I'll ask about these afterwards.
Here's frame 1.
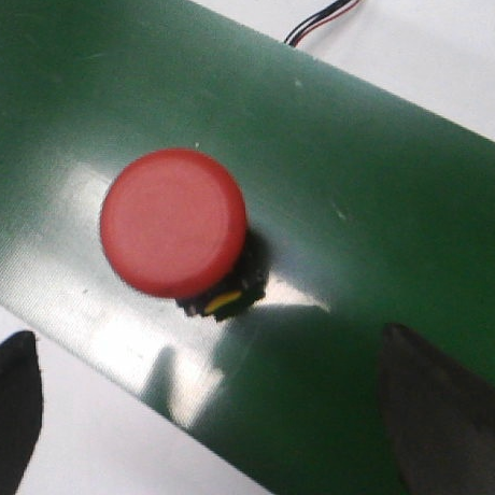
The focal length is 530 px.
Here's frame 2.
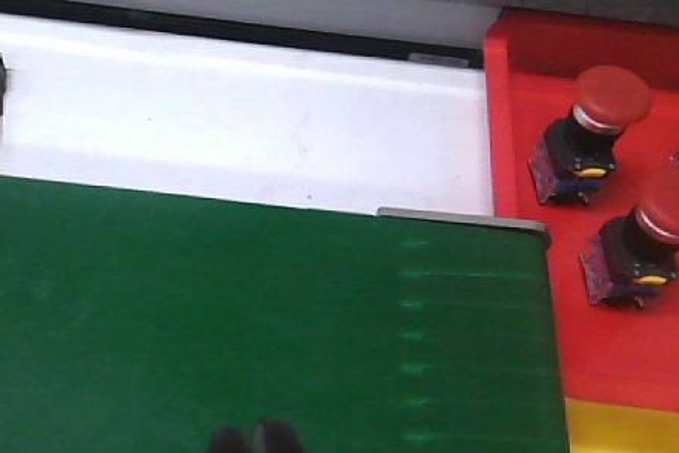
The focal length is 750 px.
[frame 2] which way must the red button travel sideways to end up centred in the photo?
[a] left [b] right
a
